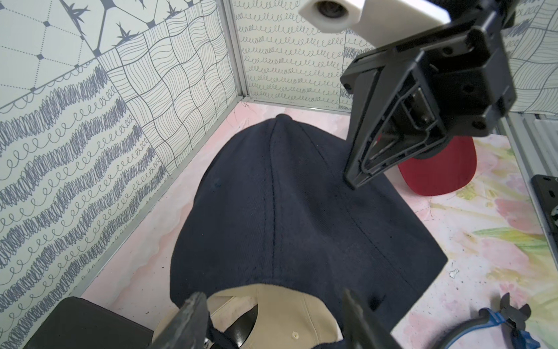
Between pixel (83, 240) and pixel (477, 233), how far is it?
(A) 245.4 cm
(B) 130.7 cm
(C) 69.6 cm
(C) 69.6 cm
Between pixel (147, 2) and pixel (103, 107), how far is it?
(A) 21.9 cm
(B) 11.4 cm
(A) 21.9 cm
Between pixel (64, 159) and pixel (18, 170), how far is it?
(A) 5.5 cm
(B) 2.4 cm
(C) 3.6 cm
(A) 5.5 cm
From where the camera stands, is pixel (434, 196) or pixel (18, 170) closer?
(A) pixel (18, 170)
(B) pixel (434, 196)
(A) pixel (18, 170)
For this image, determine the depth of pixel (83, 240).
(A) 77.2 cm
(B) 20.9 cm
(C) 40.1 cm
(C) 40.1 cm
